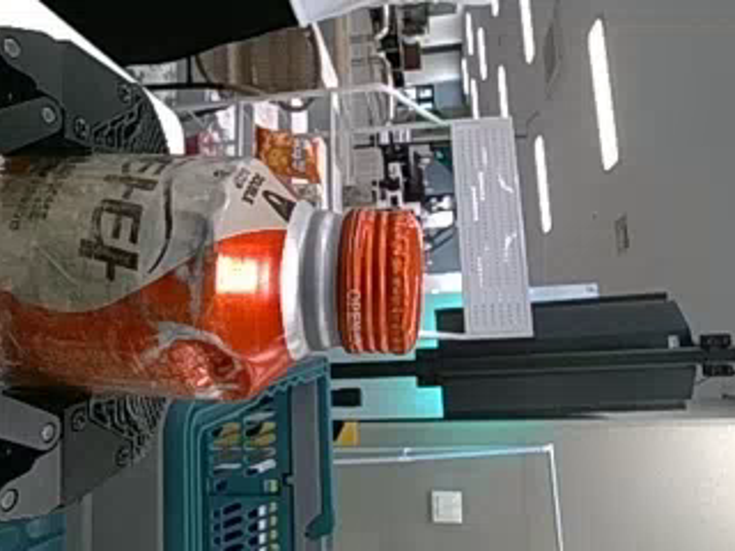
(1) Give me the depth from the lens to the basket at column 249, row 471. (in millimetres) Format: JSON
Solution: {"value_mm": 510}
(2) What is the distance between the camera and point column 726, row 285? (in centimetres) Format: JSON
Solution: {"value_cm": 269.0}
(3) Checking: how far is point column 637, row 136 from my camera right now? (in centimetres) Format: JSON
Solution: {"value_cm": 372.7}
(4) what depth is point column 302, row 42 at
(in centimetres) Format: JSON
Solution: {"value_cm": 219.5}
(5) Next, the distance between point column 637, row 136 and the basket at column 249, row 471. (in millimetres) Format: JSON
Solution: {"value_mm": 4046}
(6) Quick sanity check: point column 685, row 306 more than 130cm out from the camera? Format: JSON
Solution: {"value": true}
